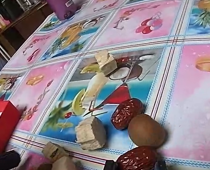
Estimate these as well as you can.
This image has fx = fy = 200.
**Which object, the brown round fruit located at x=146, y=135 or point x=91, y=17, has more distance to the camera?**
point x=91, y=17

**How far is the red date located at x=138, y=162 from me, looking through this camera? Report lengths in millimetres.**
111

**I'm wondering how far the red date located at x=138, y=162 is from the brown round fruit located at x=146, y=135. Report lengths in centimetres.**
2.2

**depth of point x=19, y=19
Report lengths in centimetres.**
154.2

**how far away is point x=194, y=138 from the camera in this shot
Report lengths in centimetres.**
12.3

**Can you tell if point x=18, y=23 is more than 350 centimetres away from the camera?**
no

